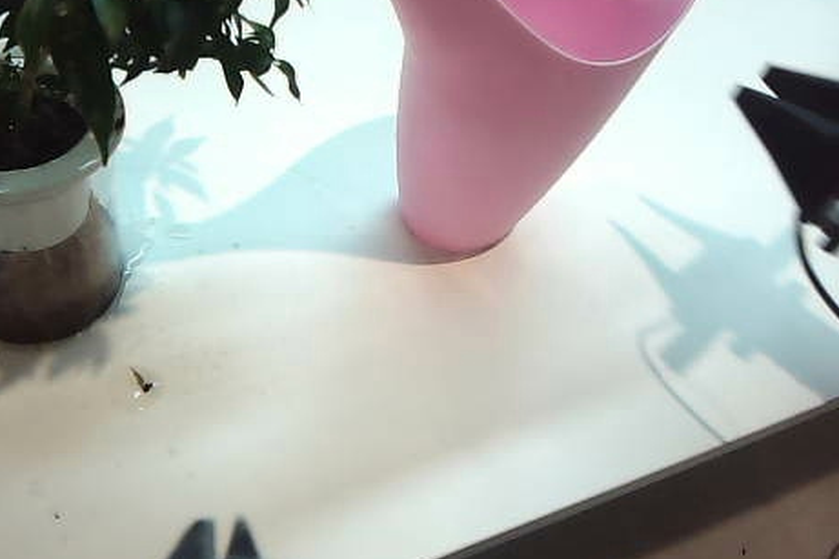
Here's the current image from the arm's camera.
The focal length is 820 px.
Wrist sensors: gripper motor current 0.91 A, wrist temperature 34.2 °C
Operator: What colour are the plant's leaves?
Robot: Dark green
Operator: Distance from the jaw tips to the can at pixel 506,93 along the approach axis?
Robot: 34.1 cm.
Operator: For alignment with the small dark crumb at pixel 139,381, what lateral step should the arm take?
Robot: Left 8.7 cm.
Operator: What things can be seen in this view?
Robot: Potted plant, pink container, white table, black gripper jaws, small dark debris
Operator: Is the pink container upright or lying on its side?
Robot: Upright
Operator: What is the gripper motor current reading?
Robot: The gripper motor current is 0.91 A.
